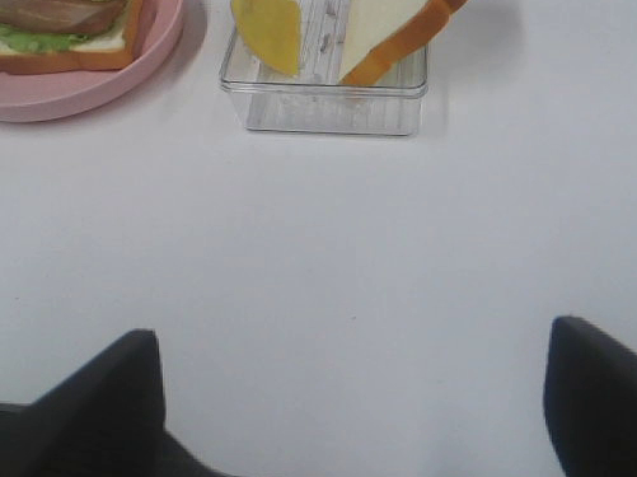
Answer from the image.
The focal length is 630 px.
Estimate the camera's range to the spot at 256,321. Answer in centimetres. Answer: 36.5 cm
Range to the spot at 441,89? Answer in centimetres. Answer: 44.2 cm
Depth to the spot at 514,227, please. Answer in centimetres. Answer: 37.9 cm
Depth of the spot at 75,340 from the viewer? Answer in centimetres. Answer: 37.0 cm
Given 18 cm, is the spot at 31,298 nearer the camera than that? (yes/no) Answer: no
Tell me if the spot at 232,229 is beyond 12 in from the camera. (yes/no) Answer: yes
